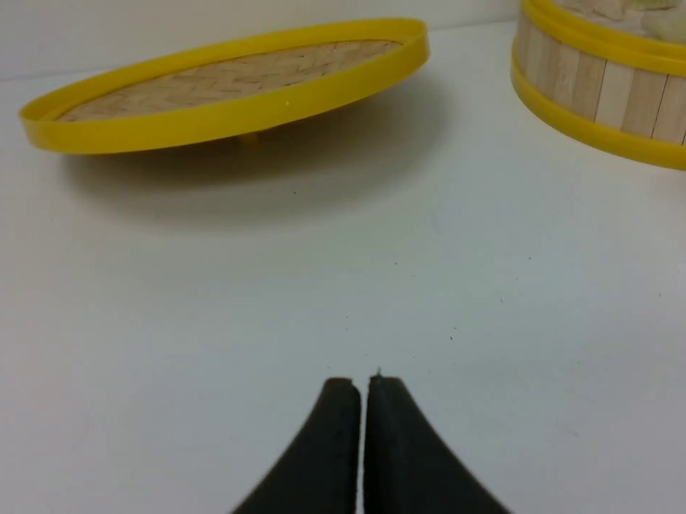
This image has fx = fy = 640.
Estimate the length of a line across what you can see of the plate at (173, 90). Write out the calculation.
Actual size: about 22.9 cm
Edges: (24, 129), (428, 51)
Size in pixels = sqrt((428 - 24)^2 + (129 - 51)^2) = 411 px
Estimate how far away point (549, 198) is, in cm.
38.2
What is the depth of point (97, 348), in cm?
31.6
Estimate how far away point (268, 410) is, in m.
0.282
